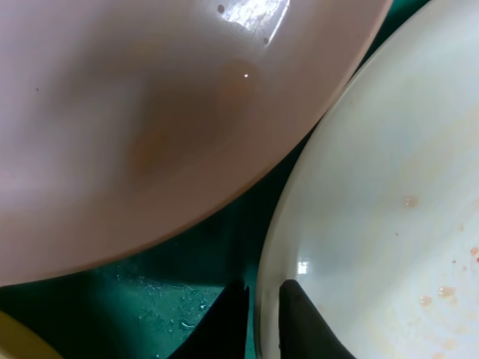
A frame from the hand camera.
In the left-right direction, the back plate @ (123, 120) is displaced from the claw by 3.5 cm left.
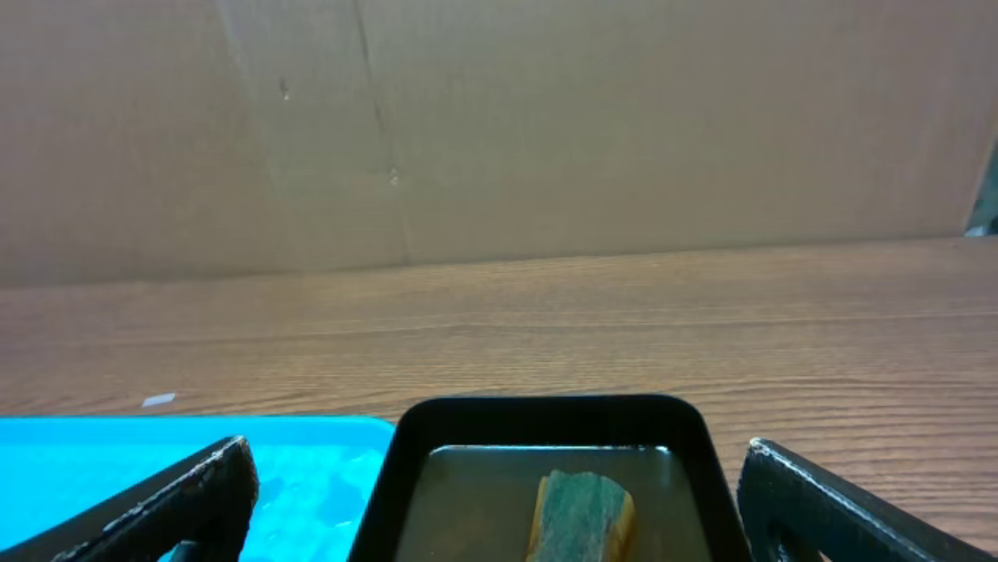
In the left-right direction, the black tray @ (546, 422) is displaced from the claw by 3.3 cm right.
